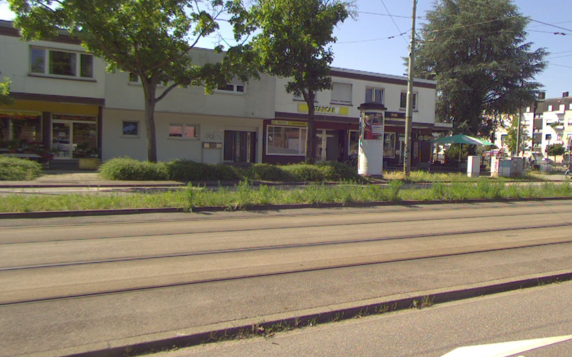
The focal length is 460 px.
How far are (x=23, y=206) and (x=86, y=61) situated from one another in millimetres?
18855

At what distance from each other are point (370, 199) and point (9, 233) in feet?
27.9

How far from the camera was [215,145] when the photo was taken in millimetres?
30898

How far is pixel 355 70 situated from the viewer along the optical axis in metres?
32.9

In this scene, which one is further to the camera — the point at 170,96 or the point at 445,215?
the point at 170,96

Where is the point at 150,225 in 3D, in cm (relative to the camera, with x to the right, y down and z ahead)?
(-249, 83, 889)

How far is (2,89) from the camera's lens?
21.7 m

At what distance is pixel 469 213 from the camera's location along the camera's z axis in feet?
38.3

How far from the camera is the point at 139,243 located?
23.8 feet

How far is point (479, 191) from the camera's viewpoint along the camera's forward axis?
15045mm

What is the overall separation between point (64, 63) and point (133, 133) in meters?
7.82

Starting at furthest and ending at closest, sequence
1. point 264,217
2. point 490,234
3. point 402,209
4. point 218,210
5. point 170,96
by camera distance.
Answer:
point 170,96
point 402,209
point 218,210
point 264,217
point 490,234

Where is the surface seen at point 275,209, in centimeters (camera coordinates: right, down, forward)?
(-22, 71, 1109)

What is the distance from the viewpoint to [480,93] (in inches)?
1820

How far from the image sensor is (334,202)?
1242 centimetres

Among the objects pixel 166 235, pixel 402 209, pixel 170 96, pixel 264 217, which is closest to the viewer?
pixel 166 235

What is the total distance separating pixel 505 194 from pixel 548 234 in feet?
22.9

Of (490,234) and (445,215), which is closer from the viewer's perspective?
(490,234)

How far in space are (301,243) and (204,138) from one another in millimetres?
23933

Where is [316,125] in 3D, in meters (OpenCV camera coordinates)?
(2.35, -3.86, 35.21)

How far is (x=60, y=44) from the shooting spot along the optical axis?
25.1 m

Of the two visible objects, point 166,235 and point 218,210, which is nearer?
point 166,235

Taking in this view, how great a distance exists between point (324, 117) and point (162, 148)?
1125 centimetres
